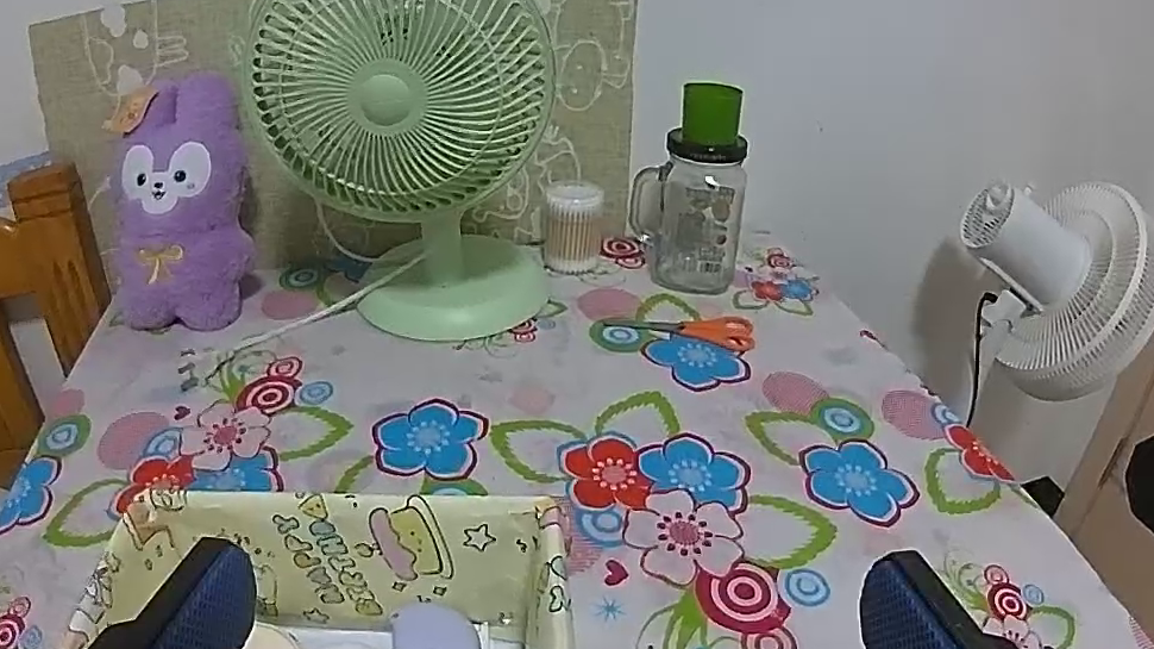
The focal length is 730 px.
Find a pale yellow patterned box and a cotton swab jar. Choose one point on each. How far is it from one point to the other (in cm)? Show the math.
Pale yellow patterned box: pixel (357, 549), depth ≈ 30.8 cm
Cotton swab jar: pixel (569, 224), depth ≈ 68.1 cm
Gap in the image plane ≈ 22.4 cm
Depth gap = 68.1 − 30.8 = 37.3 cm
Distance = √(gap in the image plane² + depth gap²) = √(22.4² + 37.3²) = 43.5 cm
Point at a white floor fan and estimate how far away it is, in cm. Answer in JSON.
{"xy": [1061, 287], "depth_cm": 71.7}
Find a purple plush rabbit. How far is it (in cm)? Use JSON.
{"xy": [183, 205], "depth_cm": 56.2}
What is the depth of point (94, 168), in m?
0.61
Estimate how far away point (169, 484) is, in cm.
43.7
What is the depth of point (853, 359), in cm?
57.9
